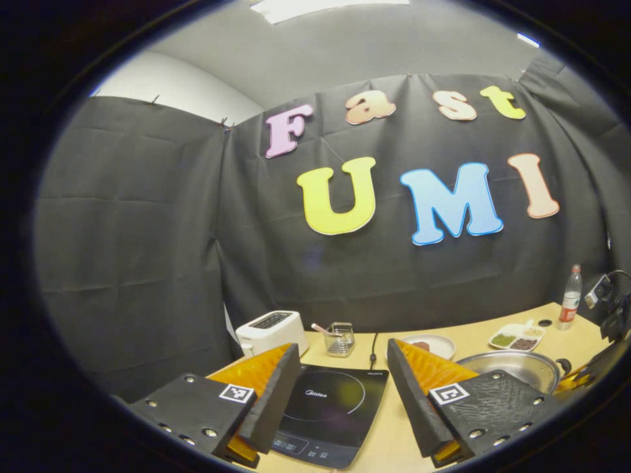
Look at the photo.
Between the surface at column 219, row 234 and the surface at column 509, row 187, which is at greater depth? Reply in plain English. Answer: The surface at column 219, row 234, it's more distant.
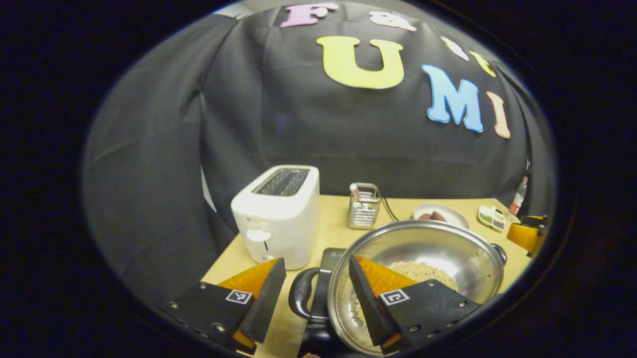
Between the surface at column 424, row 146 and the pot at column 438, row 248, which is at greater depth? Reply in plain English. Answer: The surface at column 424, row 146, it's more distant.
